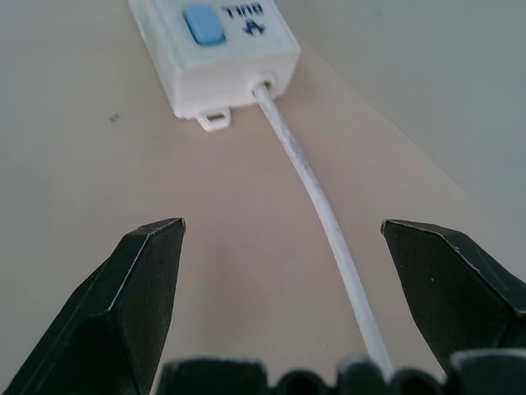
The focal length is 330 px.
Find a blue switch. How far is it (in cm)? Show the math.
Position in the image: (201, 18)
Edge pixels: (190, 30), (219, 19)
Size in pixels = sqrt((219 - 190)^2 + (30 - 19)^2) = 31 px
Physical size: about 1.4 cm
Distance = focal length * physical size / size in pixels = 330 * 1.4 / 31 = 14.9 cm
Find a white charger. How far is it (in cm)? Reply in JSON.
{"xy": [214, 48], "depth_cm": 14.3}
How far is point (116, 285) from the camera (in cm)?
6.2
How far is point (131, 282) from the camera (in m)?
0.064
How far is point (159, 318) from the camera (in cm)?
7.7
